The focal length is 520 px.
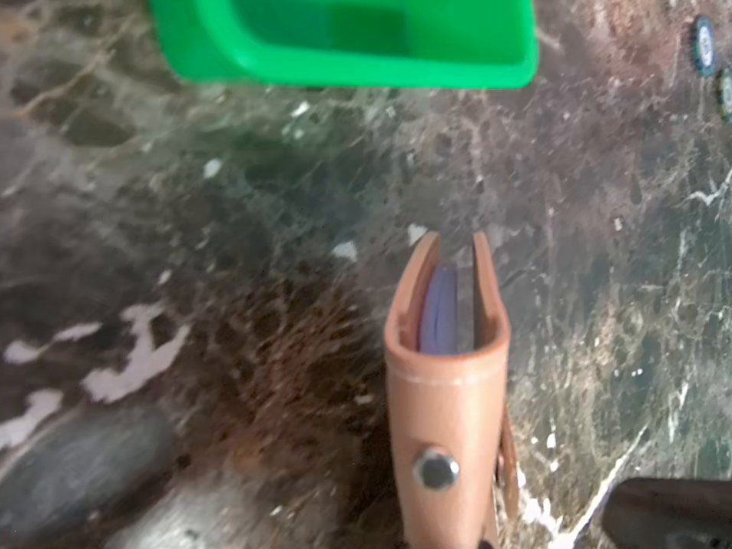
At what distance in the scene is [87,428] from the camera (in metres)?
0.109

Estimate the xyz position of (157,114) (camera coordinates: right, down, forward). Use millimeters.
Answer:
(-44, -32, 118)

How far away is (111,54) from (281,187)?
4.3 cm

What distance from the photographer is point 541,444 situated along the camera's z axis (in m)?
0.208

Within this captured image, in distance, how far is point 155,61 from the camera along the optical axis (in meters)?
0.119

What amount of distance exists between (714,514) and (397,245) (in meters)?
0.103

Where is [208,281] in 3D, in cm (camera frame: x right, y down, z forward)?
(-3.5, 0.1, 12.4)

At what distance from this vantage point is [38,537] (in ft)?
0.342

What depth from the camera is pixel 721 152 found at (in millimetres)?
376

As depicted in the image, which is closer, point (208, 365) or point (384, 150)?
point (208, 365)

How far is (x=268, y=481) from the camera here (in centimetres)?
13.2

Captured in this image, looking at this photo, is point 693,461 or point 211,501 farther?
point 693,461

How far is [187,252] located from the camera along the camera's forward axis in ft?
0.399

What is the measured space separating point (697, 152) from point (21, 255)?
388 mm

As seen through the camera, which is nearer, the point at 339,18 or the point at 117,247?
the point at 117,247

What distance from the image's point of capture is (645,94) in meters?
0.283

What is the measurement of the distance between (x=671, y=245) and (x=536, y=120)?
6.32 inches
